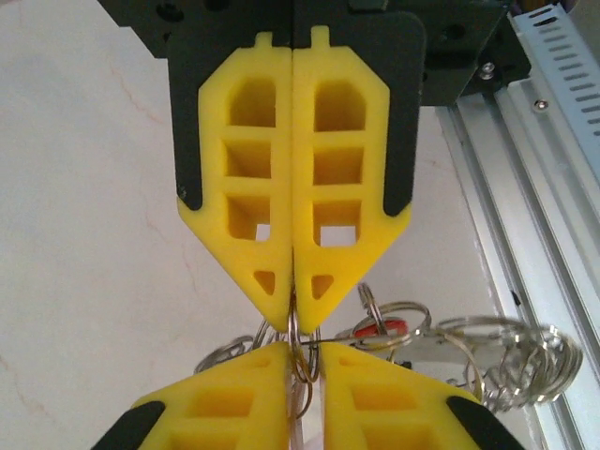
Input: What distance separates the spot at 296,308 from the camera? Answer in a sentence.
Output: Looking through the camera, the spot at 296,308 is about 8.5 centimetres away.
Input: So how far away from us is the spot at 315,252 in this picture? Answer in a sentence.
Output: From the look of it, the spot at 315,252 is 8.1 centimetres from the camera.
Input: I'd like the distance from the camera to the spot at 269,291. Answer in a sentence.
Output: The estimated depth of the spot at 269,291 from the camera is 8.5 centimetres.
Input: Calculate the distance from the spot at 545,202 to the spot at 315,252. Answer in a sentence.
Output: A string stretched from the spot at 545,202 to the spot at 315,252 would measure 25.0 centimetres.
